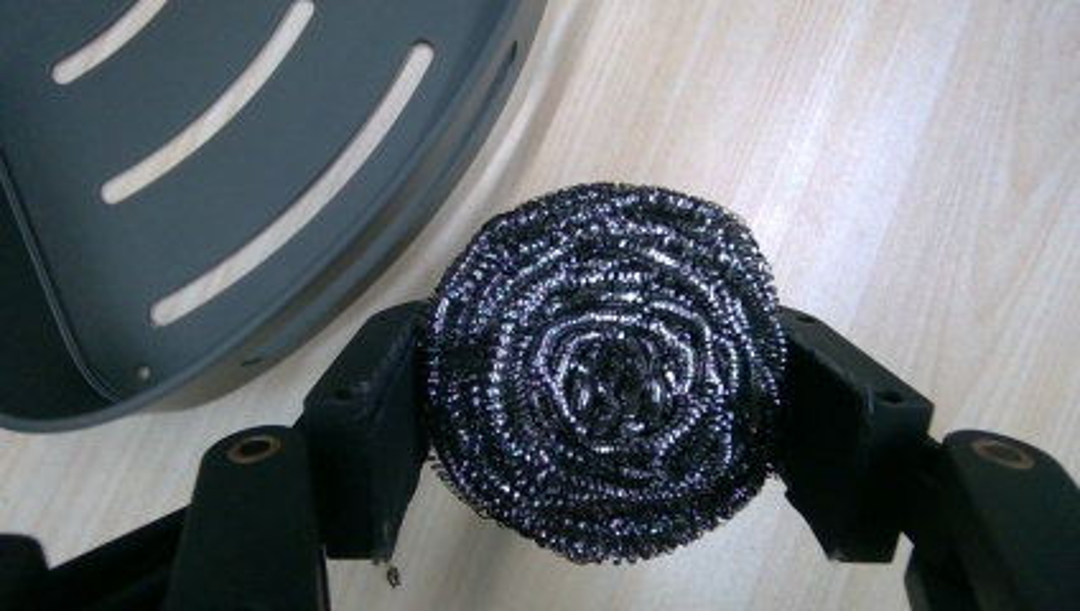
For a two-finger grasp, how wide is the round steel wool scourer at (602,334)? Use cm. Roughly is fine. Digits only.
5

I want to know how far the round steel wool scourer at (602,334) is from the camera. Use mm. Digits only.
81

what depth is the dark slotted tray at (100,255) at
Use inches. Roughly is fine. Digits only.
7

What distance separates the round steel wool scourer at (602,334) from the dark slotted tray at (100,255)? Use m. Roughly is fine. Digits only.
0.17

